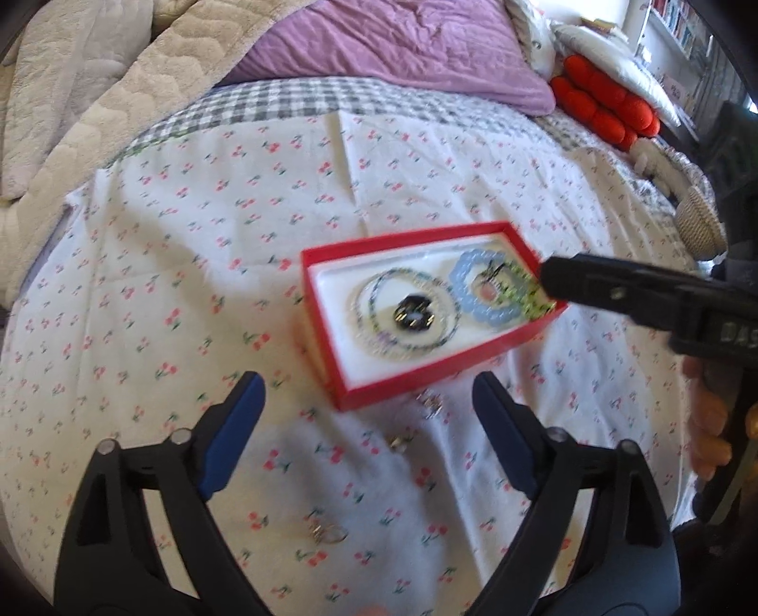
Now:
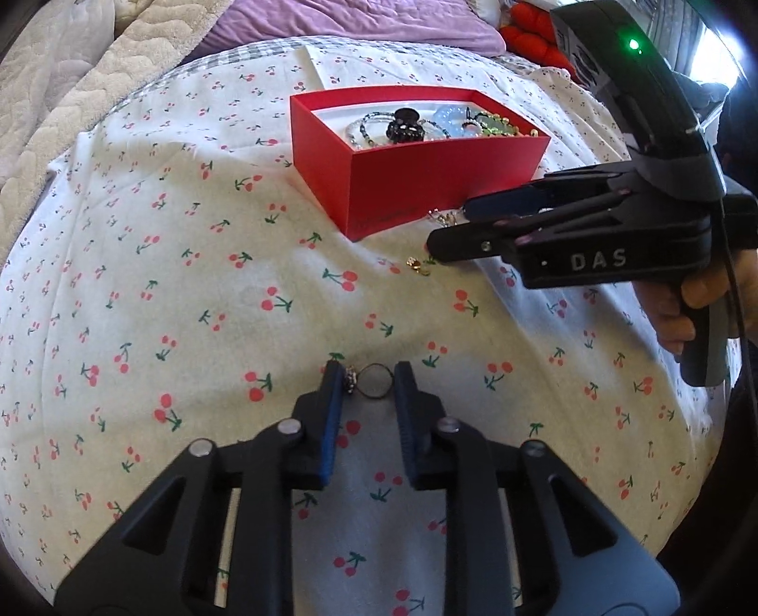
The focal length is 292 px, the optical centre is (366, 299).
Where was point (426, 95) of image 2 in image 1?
[452, 235]
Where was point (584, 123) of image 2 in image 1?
[617, 222]
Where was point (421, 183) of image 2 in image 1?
[414, 382]
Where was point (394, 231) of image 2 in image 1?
[383, 408]
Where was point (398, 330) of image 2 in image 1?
[365, 500]
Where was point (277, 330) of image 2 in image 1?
[277, 487]
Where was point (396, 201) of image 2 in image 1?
[388, 394]
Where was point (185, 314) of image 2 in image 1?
hidden
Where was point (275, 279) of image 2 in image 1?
[276, 445]
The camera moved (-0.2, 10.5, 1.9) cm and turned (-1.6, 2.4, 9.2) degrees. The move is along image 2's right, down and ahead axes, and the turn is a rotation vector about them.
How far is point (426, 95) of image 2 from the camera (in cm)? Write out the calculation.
In image 1: (452, 235)
Lens distortion: too large to triangulate
Estimated depth ~ 19.6 cm
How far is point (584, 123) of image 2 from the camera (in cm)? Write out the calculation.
In image 1: (617, 222)
Lens distortion: too large to triangulate
Estimated depth ~ 32.6 cm
